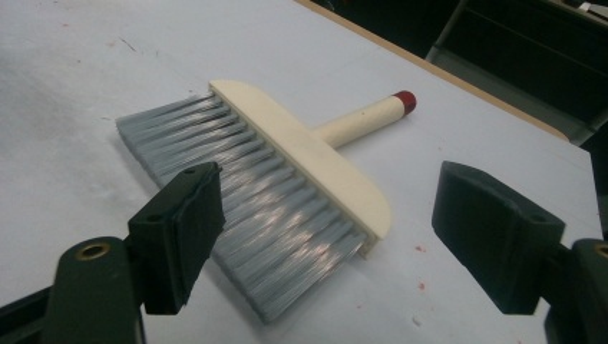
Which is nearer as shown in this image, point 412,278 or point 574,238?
point 412,278

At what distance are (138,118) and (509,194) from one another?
195 millimetres

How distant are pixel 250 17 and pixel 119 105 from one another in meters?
0.230

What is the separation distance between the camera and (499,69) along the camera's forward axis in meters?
1.449

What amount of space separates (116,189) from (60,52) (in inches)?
5.86

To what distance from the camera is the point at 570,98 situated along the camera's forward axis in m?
1.345

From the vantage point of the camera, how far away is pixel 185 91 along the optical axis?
244 millimetres

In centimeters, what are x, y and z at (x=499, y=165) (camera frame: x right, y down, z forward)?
(18.7, -0.6, 29.5)

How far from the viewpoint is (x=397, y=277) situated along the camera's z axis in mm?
177

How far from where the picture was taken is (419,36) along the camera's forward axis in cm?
161.1

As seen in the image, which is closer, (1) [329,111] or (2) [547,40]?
(1) [329,111]

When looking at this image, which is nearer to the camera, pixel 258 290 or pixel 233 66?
pixel 258 290

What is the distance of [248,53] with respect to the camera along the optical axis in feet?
1.036

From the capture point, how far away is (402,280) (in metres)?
0.176

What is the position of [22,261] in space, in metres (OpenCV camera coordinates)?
(-0.119, 0.038, 0.131)

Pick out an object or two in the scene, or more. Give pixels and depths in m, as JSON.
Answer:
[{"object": "brush", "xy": [287, 187], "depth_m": 0.180}]

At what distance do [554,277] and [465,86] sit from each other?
0.469 metres

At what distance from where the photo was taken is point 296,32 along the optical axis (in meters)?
0.390
